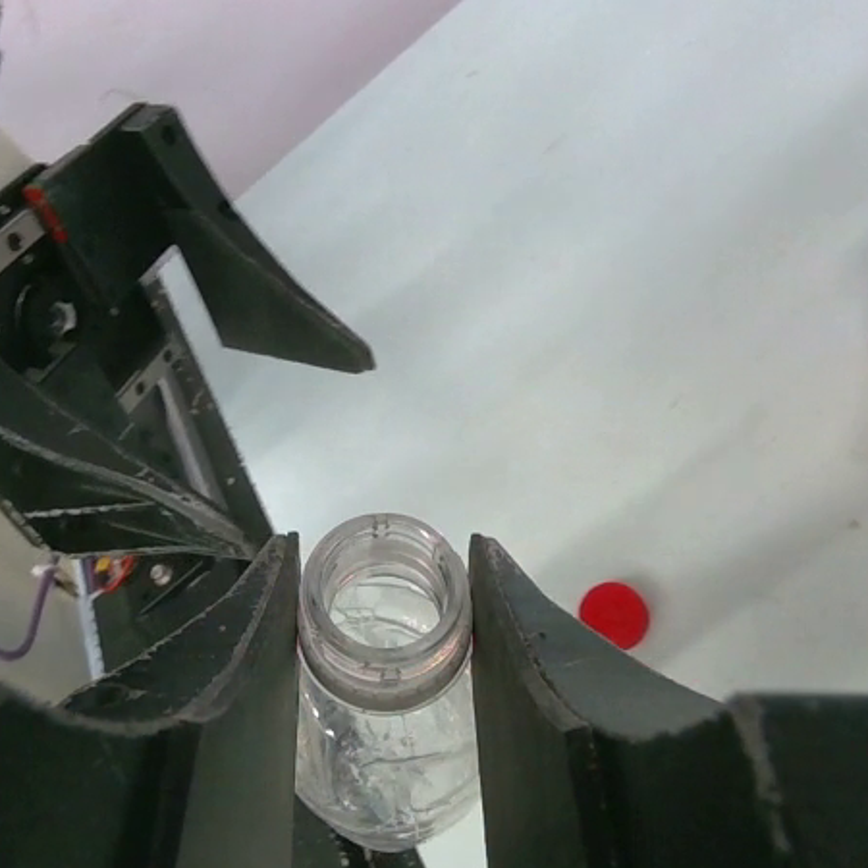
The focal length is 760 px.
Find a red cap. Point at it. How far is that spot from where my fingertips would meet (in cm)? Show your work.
Where the fingertips would meet: pixel (390, 553), depth ≈ 14.9 cm
Red cap: pixel (612, 606), depth ≈ 35.1 cm
Ahead = object depth − fingertip depth = 35.1 − 14.9 = 20.2 cm
Right of the fingertips ≈ 10.2 cm
Down from the fingertips ≈ 4.8 cm
Straight-line distance = √(ahead² + right² + down²) = √(20.2² + 10.2² + 4.8²) = 23.1 cm
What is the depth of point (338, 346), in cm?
29.9
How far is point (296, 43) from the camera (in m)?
0.70
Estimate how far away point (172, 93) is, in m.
0.68
